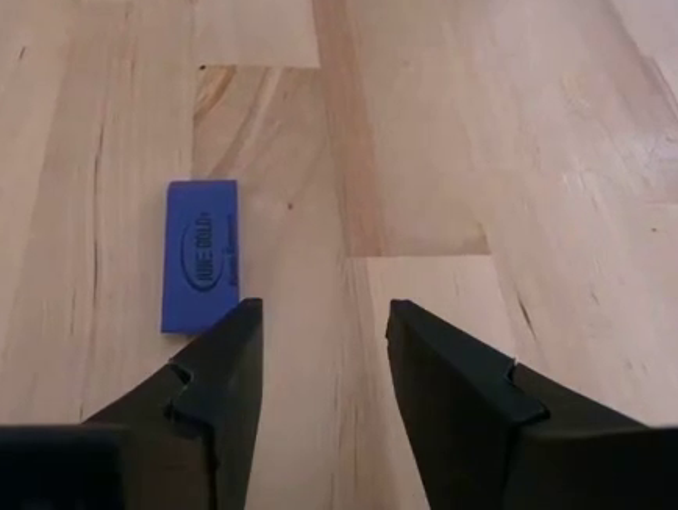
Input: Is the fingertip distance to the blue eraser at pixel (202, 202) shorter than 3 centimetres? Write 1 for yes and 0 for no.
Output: 0
